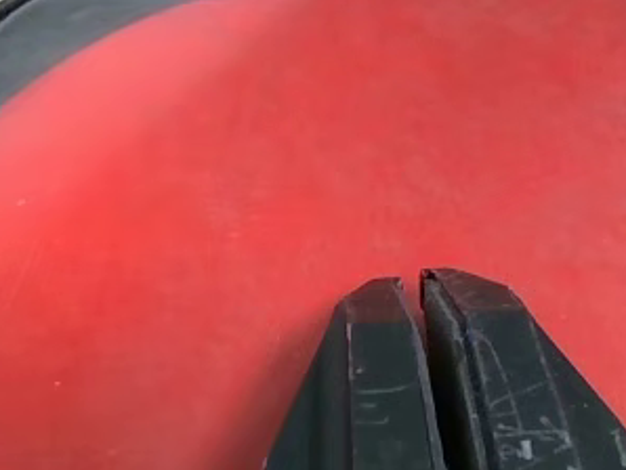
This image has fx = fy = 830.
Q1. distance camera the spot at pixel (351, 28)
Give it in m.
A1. About 0.138 metres.

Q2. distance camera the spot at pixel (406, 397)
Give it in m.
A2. About 0.071 metres.

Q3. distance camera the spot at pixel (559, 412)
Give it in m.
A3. About 0.068 metres.

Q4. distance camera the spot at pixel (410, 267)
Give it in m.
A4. About 0.111 metres.

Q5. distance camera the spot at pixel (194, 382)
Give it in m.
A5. About 0.103 metres.

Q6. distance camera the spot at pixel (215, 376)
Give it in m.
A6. About 0.104 metres.

